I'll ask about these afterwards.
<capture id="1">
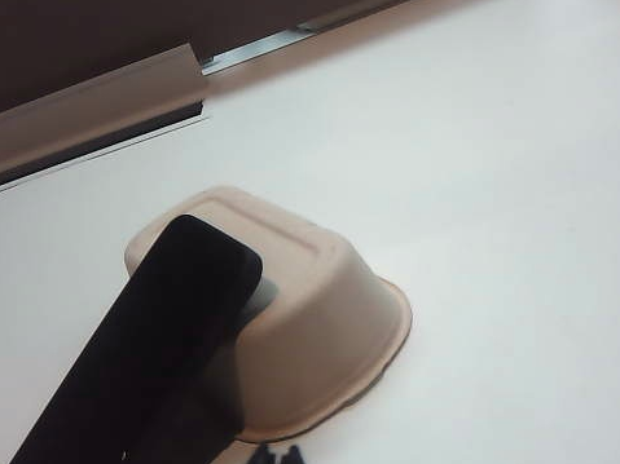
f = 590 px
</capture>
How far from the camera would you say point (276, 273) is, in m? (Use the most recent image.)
0.274
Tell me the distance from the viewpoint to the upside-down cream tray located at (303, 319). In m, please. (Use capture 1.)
0.258
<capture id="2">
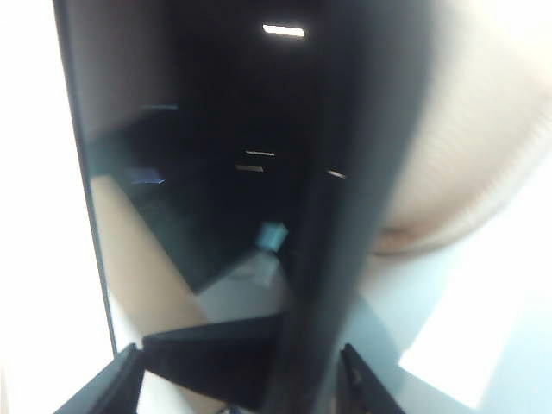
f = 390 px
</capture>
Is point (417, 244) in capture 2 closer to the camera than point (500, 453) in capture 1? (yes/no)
yes
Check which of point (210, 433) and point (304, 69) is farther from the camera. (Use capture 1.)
point (304, 69)
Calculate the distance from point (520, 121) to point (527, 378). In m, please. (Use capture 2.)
0.050
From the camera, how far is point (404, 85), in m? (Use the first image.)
0.530
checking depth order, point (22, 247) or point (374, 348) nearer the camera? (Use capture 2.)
point (374, 348)
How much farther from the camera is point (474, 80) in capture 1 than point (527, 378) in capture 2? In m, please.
0.411
